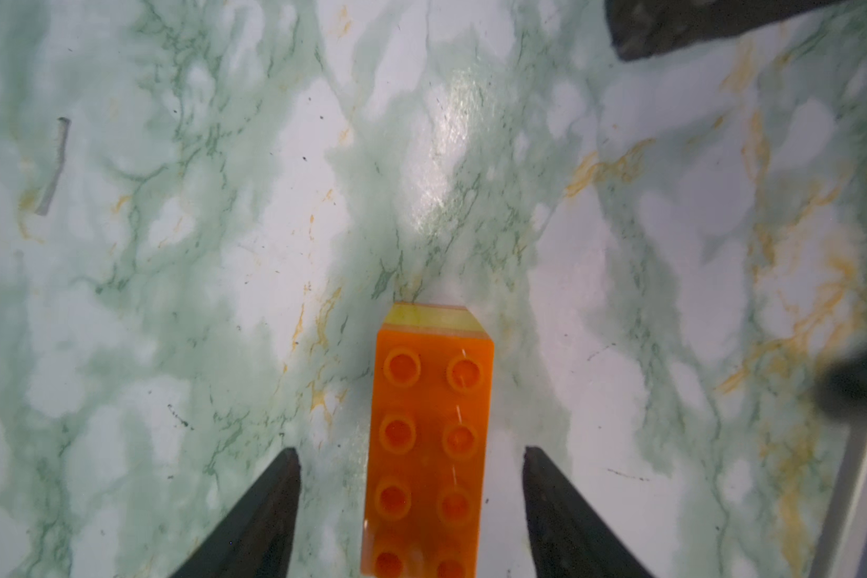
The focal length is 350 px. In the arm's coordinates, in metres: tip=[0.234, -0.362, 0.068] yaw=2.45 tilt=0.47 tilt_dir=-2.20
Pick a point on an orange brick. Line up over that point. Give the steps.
Orange brick: pixel (434, 344)
Going straight down, the gripper lands at: (403, 466)
Gap right in the picture ≈ 0.007 m
Gap up in the picture ≈ 0.032 m
Picture right, in the arm's axes = (cos(yaw), sin(yaw)) = (cos(2.45), sin(2.45)) = (-0.770, 0.638)
Picture up, in the arm's axes = (-sin(yaw), cos(yaw)) = (-0.638, -0.770)
Move = gap right × picture right + gap up × picture up = 0.007 × (-0.770, 0.638) + 0.032 × (-0.638, -0.770) = (-0.026, -0.020) m
Goal = tip + move = (0.234, -0.362) + (-0.026, -0.020) = (0.208, -0.382) m
Distance to move = √((-0.026)² + (-0.020)²) = 0.033 m
Lined up already (within 0.02 m)? 0.033 ≥ 0.02, so no
